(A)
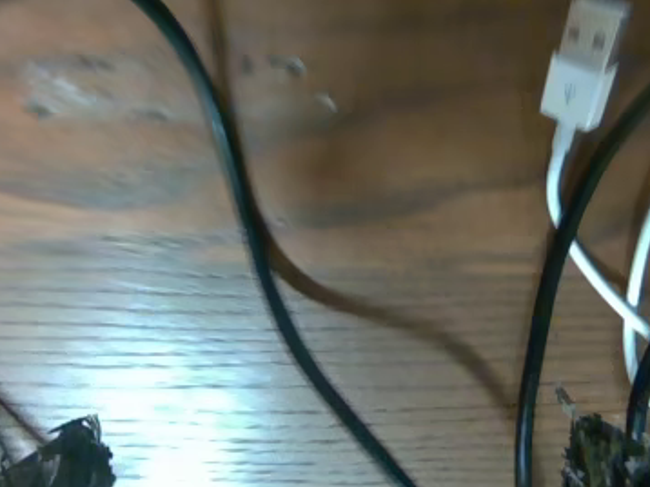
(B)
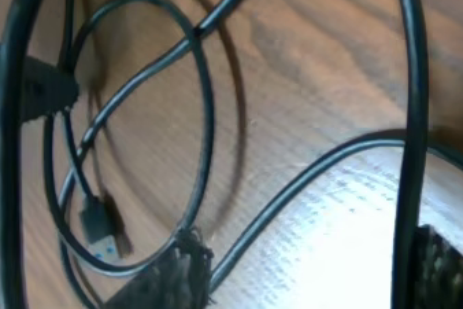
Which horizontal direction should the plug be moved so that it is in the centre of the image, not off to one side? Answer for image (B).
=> Right
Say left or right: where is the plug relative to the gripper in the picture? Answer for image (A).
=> Right
